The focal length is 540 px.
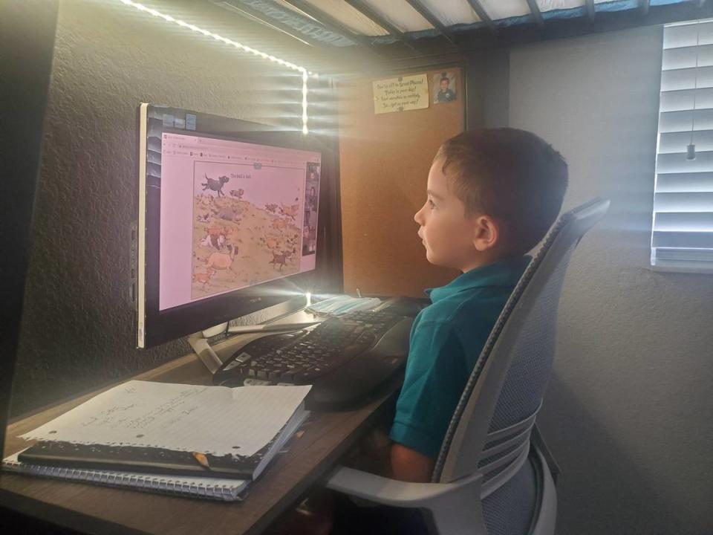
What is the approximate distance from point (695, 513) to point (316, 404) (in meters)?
1.10

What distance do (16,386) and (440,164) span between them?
0.70m

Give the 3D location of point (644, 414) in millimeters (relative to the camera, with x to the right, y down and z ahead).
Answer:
(686, 351, 1279)

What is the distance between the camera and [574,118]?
1.27 metres

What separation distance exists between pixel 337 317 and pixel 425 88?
59 centimetres

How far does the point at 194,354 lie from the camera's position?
1.01 m

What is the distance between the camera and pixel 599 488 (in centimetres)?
134

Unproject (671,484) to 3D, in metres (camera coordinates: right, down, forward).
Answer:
(0.75, 0.52, 1.28)

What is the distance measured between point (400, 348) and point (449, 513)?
1.03 ft

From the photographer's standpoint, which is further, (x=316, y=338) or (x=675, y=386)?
(x=675, y=386)

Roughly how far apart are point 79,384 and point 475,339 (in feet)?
1.96

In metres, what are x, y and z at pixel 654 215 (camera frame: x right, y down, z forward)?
(0.69, -0.12, 1.24)

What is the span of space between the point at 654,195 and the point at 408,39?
0.67 m

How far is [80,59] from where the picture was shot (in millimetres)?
812

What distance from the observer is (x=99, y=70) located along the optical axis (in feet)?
2.76

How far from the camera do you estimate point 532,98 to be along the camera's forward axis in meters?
1.30

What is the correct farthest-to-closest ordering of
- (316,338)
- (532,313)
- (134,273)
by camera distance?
(316,338)
(134,273)
(532,313)

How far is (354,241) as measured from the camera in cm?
137

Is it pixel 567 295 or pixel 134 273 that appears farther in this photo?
pixel 567 295

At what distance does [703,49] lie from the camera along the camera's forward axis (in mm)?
1157

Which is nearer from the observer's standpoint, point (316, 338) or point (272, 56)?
point (316, 338)

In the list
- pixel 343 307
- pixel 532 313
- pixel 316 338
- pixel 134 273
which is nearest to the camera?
pixel 532 313

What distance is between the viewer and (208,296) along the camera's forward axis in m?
0.87
